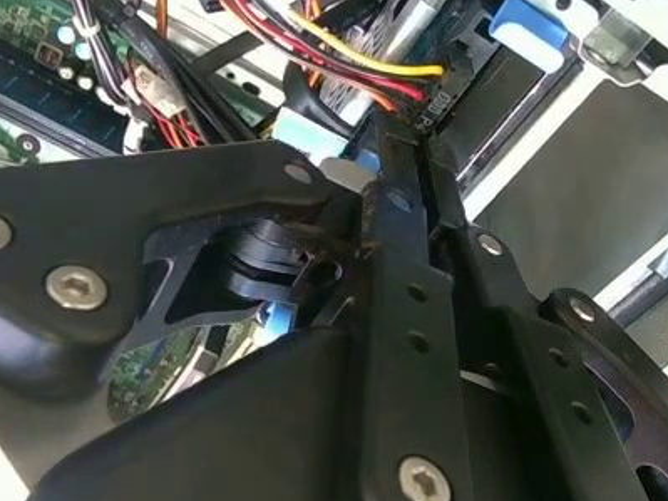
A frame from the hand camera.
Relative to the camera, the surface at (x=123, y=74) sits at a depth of 25.2 cm.
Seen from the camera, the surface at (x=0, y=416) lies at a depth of 6.9 cm.
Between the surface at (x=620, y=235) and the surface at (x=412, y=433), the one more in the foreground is the surface at (x=412, y=433).
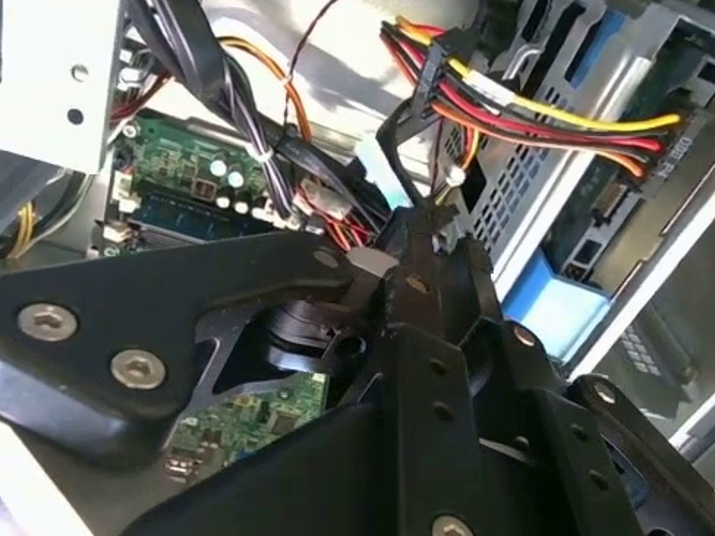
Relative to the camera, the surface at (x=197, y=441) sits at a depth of 40.4 cm.
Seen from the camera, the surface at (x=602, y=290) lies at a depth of 16.9 cm.
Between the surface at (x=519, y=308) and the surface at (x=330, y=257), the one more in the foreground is the surface at (x=330, y=257).
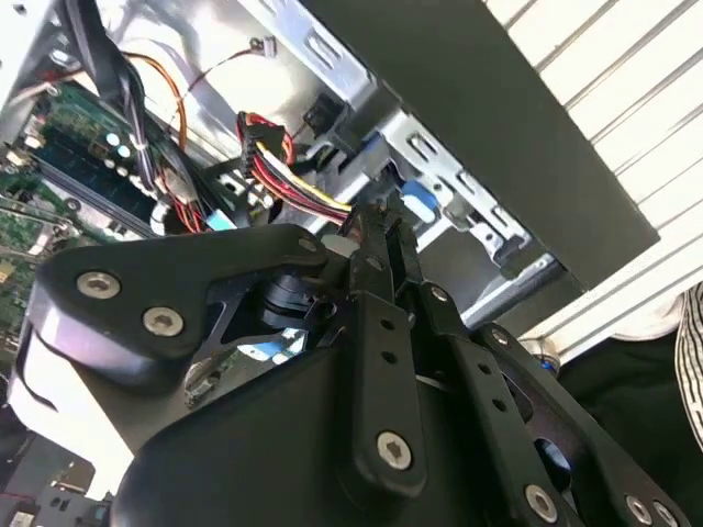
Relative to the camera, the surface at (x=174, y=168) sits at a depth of 26.6 cm.
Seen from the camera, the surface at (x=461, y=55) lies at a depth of 13.3 cm.
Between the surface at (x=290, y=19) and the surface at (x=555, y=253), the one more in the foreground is the surface at (x=290, y=19).
